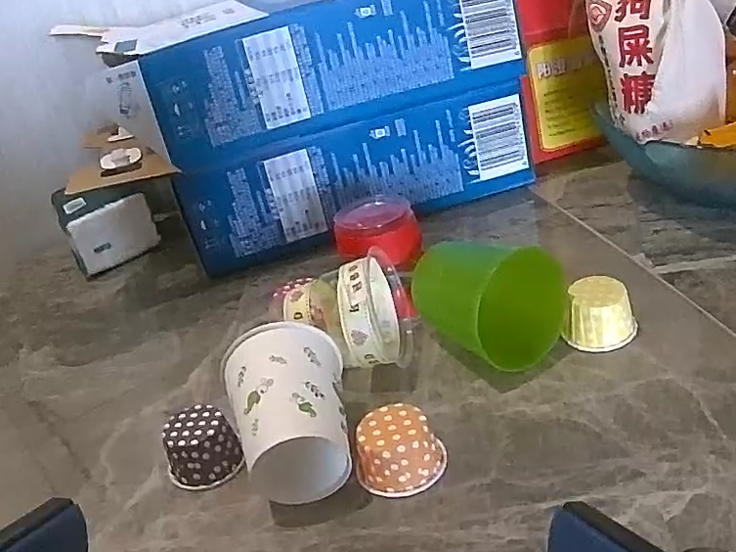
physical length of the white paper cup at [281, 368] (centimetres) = 10
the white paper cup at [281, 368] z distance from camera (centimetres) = 38
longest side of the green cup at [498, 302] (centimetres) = 9
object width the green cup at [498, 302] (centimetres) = 7
